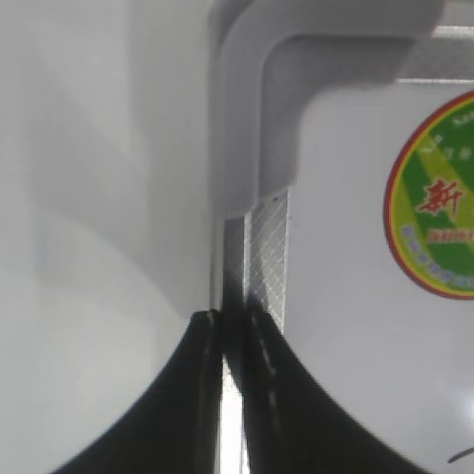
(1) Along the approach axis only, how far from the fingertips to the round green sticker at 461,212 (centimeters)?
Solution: 1.7 centimeters
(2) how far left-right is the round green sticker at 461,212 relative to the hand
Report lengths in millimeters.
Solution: 57 millimeters right
